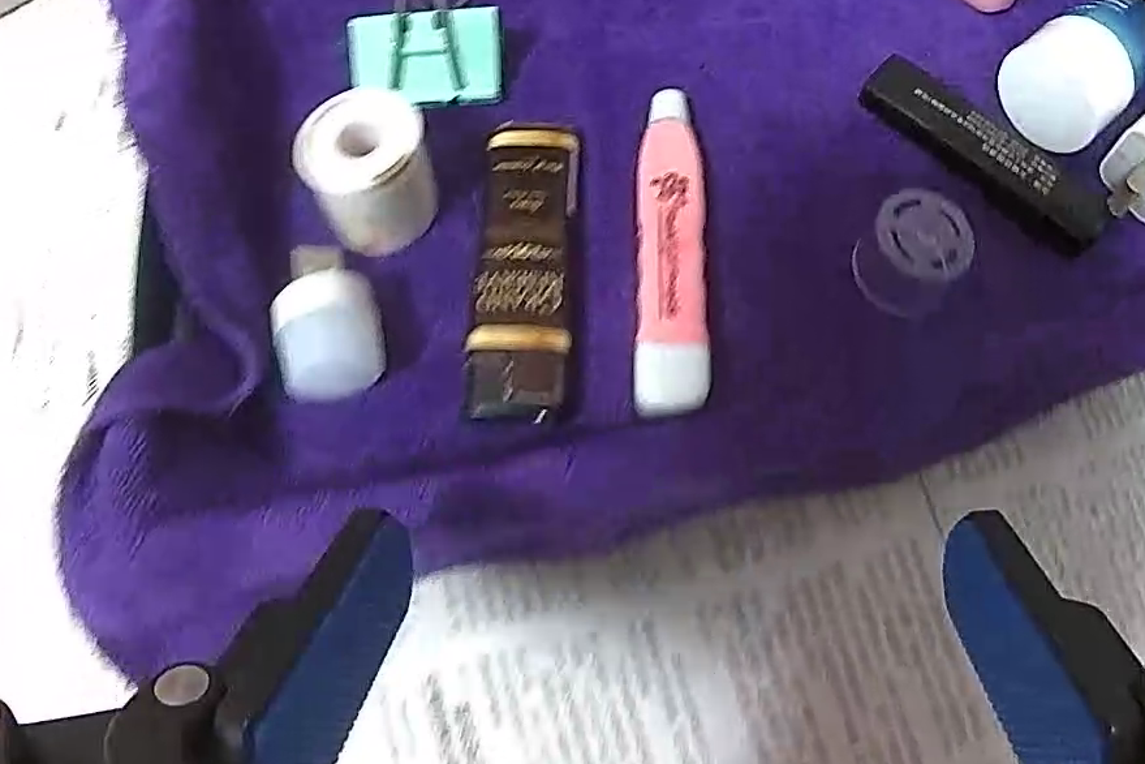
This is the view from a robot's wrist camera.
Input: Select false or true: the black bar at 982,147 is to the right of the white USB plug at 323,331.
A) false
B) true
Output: B
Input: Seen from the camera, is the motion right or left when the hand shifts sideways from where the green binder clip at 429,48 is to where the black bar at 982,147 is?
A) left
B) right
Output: B
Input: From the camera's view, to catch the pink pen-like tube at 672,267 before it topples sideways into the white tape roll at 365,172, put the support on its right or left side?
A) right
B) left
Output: B
